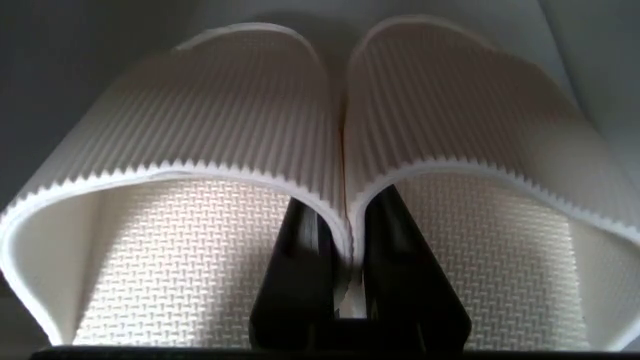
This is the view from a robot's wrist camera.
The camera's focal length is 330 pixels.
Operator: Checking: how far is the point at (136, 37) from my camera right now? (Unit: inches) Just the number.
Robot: 9.7
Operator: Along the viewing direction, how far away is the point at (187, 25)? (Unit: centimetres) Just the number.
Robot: 25.4
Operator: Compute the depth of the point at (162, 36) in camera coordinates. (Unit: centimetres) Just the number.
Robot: 24.9
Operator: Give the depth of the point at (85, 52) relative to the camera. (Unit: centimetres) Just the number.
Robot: 23.6
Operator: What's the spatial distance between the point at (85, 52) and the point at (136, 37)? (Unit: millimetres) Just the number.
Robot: 36
